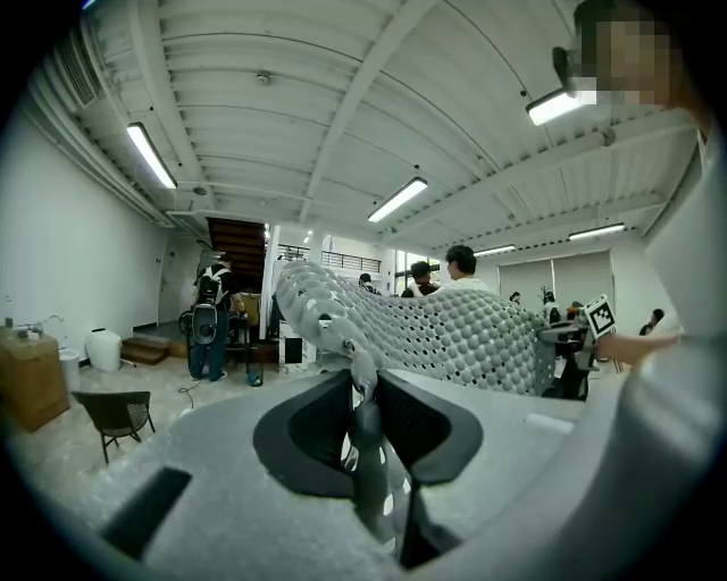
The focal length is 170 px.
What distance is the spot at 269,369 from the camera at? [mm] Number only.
2318
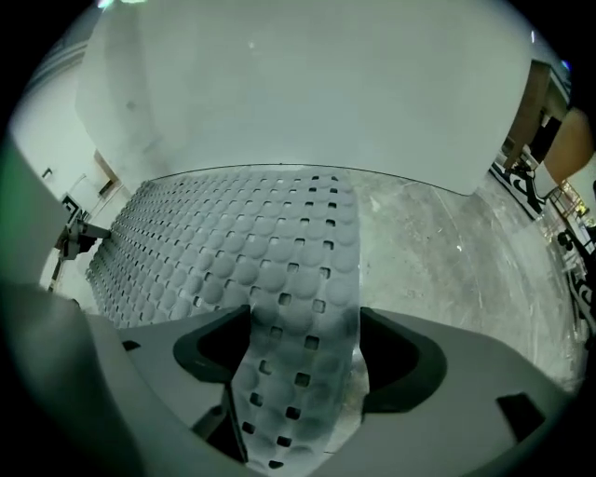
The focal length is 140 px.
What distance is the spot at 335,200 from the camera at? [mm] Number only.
172
